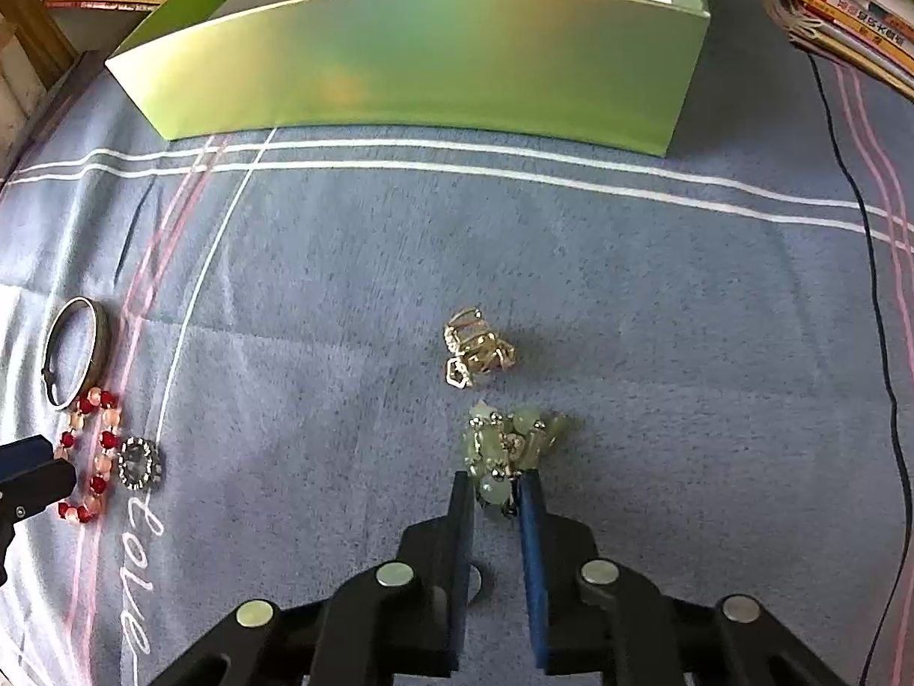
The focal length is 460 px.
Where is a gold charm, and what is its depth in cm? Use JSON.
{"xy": [476, 349], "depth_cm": 14.0}
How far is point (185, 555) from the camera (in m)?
0.131
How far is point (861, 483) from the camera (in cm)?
12.7
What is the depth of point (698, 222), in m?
0.162
